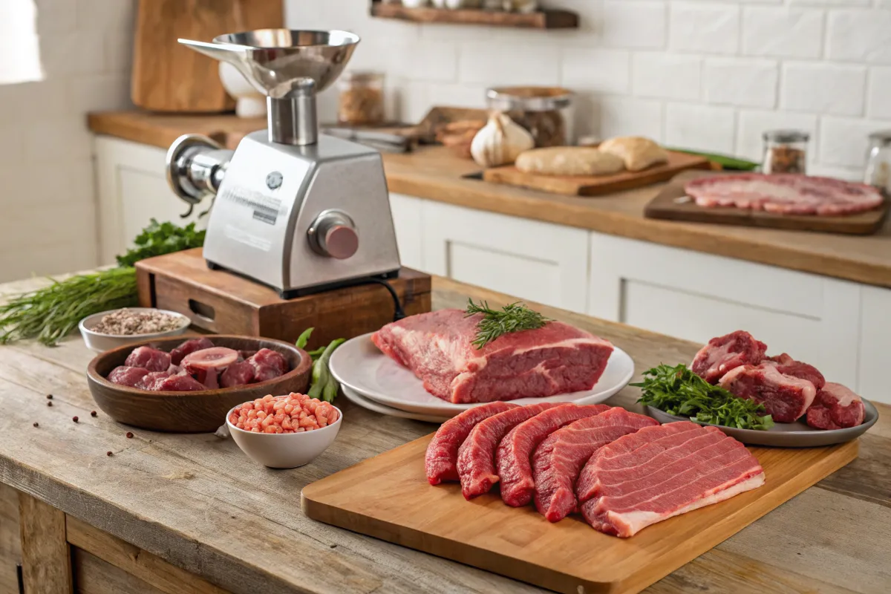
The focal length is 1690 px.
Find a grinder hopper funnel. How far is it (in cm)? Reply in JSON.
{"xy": [286, 73], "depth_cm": 198.0}
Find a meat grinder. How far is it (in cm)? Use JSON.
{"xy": [289, 174], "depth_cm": 201.6}
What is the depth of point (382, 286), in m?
2.077
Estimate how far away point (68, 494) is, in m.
1.670
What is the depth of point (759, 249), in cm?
249.5
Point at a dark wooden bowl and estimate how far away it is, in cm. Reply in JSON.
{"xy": [190, 402], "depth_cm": 175.8}
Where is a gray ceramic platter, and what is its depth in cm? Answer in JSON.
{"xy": [787, 430], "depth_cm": 171.2}
